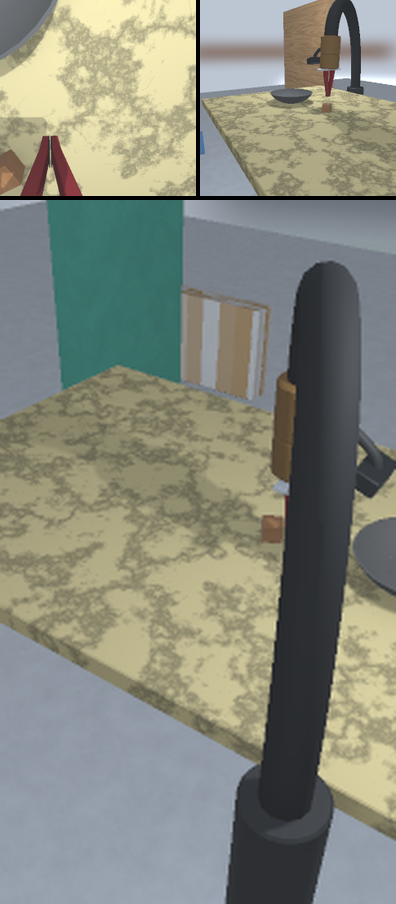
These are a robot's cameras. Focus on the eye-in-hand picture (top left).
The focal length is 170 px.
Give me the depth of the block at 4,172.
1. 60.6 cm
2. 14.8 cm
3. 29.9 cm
2. 14.8 cm
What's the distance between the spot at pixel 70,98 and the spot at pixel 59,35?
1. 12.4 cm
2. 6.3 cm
2. 6.3 cm
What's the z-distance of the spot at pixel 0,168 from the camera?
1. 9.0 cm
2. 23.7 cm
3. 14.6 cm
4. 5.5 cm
3. 14.6 cm
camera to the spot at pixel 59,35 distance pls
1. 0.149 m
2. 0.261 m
1. 0.149 m
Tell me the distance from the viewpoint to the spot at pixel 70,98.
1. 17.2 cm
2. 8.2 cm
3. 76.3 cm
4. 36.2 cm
1. 17.2 cm
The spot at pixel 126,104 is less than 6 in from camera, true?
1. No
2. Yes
1. No
